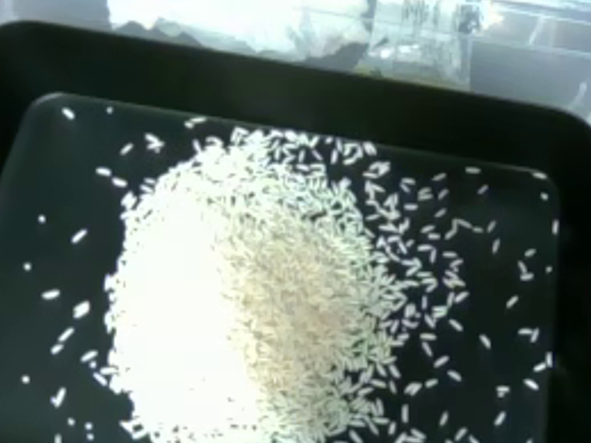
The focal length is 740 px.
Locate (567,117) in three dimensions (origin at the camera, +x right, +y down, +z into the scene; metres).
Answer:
(0.117, -0.045, 0.307)

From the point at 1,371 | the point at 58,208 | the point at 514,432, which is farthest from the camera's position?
the point at 58,208

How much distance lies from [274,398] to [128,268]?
8.5 centimetres

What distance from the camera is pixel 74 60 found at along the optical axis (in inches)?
13.92

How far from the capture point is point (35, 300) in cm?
33.4

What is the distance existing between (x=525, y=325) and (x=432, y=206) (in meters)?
0.07

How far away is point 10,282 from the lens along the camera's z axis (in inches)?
13.32

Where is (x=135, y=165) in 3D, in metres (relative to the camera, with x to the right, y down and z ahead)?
(-0.069, -0.025, 0.356)

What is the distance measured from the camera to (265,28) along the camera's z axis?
1.038ft

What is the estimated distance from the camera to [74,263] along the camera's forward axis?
33.9 centimetres

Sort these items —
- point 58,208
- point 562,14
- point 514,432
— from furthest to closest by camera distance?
point 58,208 → point 514,432 → point 562,14

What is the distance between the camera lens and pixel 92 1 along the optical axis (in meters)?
0.33

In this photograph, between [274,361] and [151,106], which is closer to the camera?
[274,361]

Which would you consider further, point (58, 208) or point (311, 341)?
point (58, 208)

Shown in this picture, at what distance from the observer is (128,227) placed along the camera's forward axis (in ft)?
1.13

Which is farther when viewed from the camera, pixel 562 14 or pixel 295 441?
pixel 295 441

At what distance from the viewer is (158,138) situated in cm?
36.1

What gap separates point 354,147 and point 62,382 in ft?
0.53

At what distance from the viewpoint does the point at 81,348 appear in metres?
0.32

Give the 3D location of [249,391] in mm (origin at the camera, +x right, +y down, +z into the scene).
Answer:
(-17, 70, 311)

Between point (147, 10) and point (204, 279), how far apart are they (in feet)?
0.37

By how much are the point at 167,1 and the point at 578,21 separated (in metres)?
0.16
